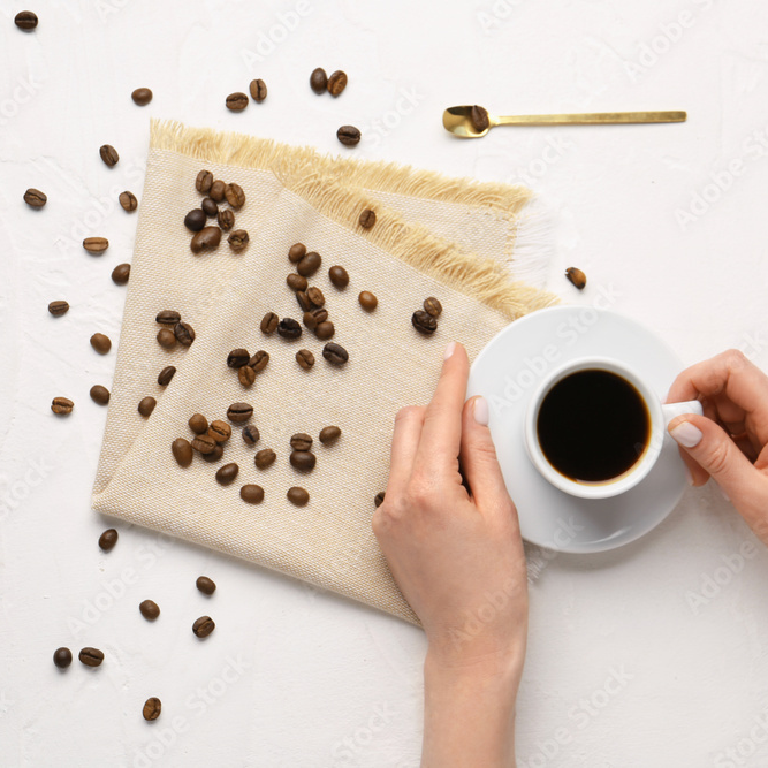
Query: Estimate depth: the white saucer seen at 510,405. Answer in a sentence.
Result: Looking through the camera, the white saucer seen at 510,405 is about 58.5 cm away.
Query: the white ceramic coffee cup seen at 647,454 vs the spoon handle seen at 595,119, which is further away
Answer in a sentence.
Result: Of the white ceramic coffee cup seen at 647,454 and the spoon handle seen at 595,119, the more remote from the camera is the spoon handle.
Query: Please report the distance between the lens and the beige linen napkin seen at 289,395. Answer in a sentence.
Result: The scene depth at the beige linen napkin seen at 289,395 is 62.6 cm.
Query: Find the distance between pixel 103,147 and the camera. Tell me briefly.
Result: The range from the camera to pixel 103,147 is 64.7 cm.
